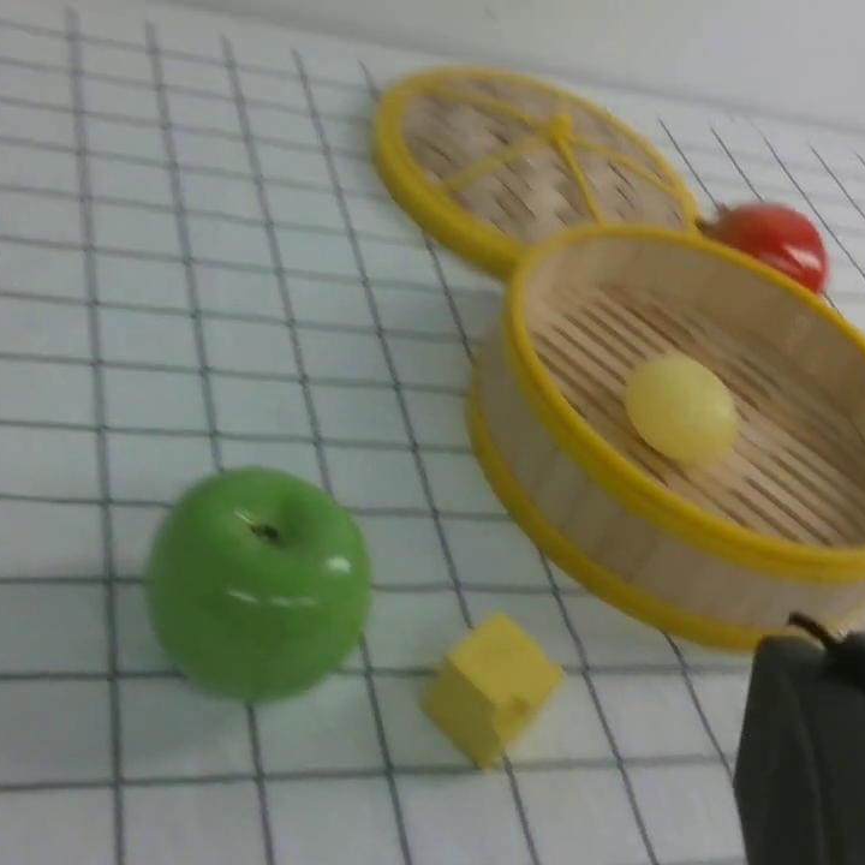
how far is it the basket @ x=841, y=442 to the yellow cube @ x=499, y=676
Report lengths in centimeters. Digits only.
28.1

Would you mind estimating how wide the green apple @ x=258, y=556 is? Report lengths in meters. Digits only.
0.077

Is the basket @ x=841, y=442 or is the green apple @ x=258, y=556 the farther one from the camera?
basket

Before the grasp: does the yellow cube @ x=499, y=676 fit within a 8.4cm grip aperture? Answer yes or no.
Yes.

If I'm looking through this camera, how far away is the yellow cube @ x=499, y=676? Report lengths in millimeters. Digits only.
400

